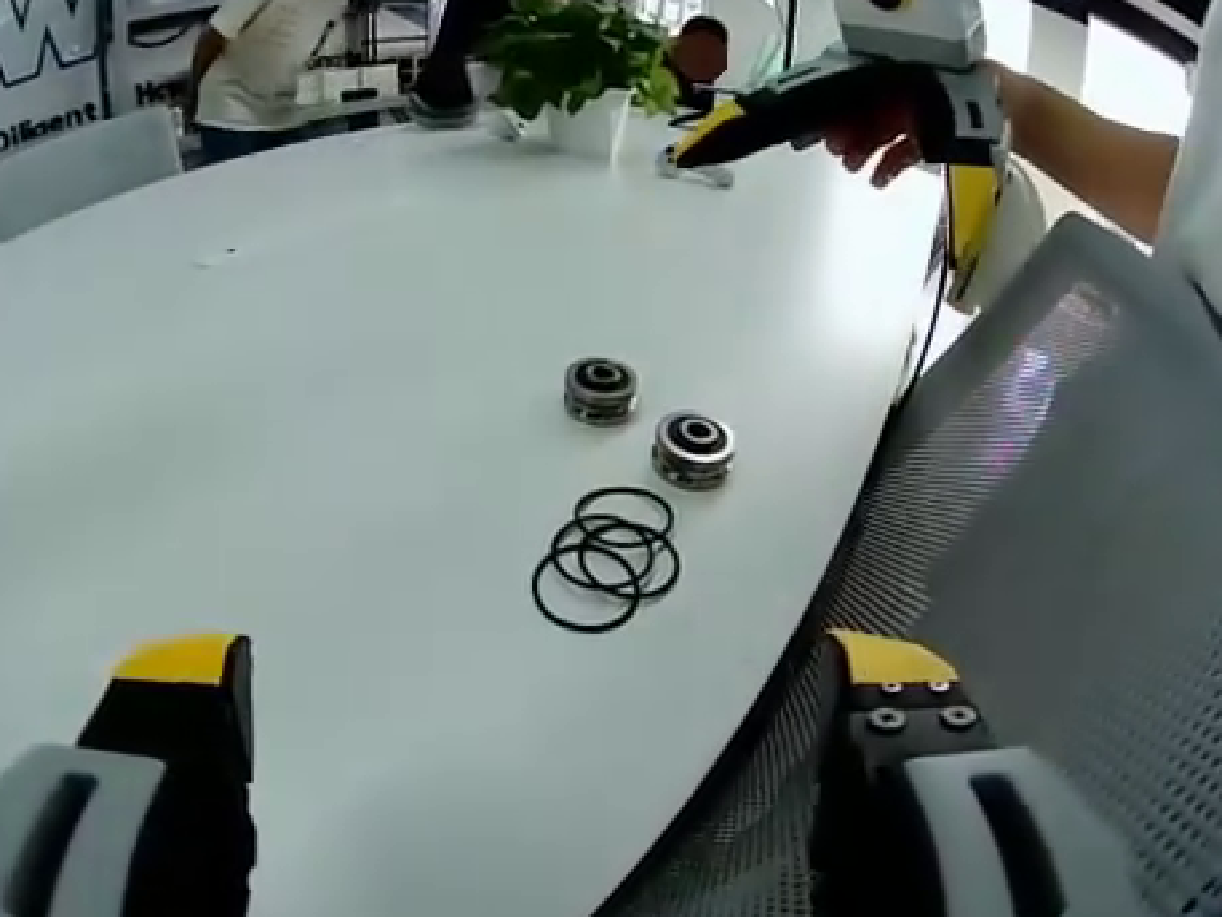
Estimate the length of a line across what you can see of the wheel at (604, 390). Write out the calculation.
Physical span ≈ 4.0 cm
Edges: (565, 390), (637, 390)
Span in pixels = 637 - 565 = 72 px
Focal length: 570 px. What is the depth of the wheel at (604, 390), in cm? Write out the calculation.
Distance from the camera = focal length · physical span / span in pixels = 570 · 4.0 / 72 = 31.7 cm
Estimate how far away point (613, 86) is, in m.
0.84
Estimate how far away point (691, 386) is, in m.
0.35
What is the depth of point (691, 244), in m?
0.58
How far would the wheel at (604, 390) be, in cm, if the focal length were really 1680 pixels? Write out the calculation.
Distance from the camera = focal length · physical span / span in pixels = 1680 · 4.0 / 72 = 93.3 cm
